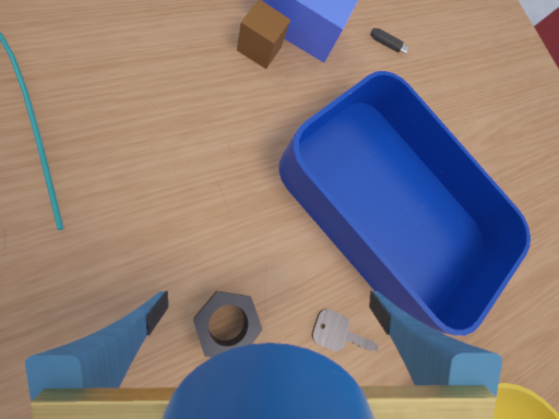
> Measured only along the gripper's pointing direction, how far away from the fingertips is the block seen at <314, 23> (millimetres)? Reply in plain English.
About 121 mm.
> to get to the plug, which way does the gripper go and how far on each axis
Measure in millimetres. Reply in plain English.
The plug is 120 mm right, 192 mm up and 171 mm forward.
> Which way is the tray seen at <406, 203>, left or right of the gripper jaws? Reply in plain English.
I'm going with right.
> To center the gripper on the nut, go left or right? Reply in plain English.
Looks like left.
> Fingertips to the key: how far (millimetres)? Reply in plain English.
I estimate 87 mm.
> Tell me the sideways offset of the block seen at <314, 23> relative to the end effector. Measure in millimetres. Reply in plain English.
My estimate is 38 mm right.
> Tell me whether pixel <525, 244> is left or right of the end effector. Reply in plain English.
For pixel <525, 244>, it's right.
